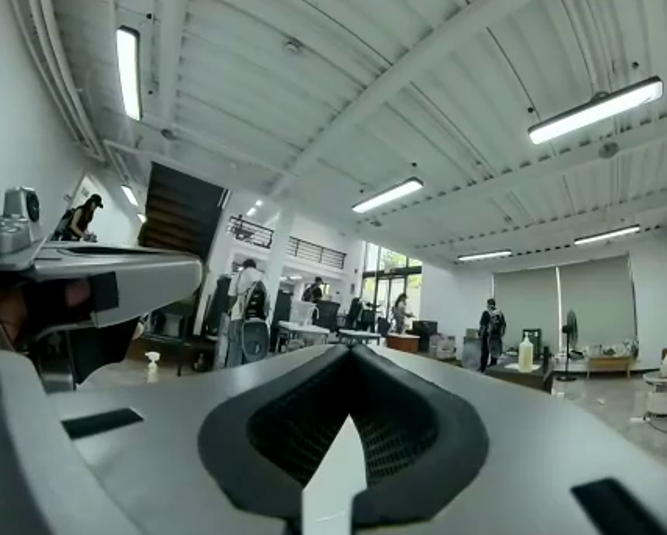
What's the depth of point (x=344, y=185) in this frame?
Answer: 335.0 cm
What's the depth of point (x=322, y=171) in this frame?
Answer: 306.1 cm
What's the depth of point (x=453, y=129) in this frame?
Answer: 186.8 cm
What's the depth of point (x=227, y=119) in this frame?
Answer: 226.0 cm
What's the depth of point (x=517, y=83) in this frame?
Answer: 118.7 cm
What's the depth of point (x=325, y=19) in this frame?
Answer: 108.0 cm
